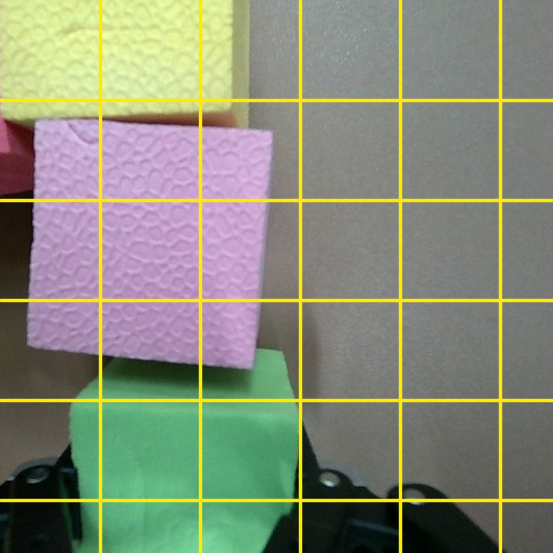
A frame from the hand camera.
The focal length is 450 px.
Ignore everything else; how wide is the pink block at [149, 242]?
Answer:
6.0 centimetres
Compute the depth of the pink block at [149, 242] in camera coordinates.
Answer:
11.4 centimetres
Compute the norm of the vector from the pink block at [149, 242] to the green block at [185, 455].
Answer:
5.5 centimetres
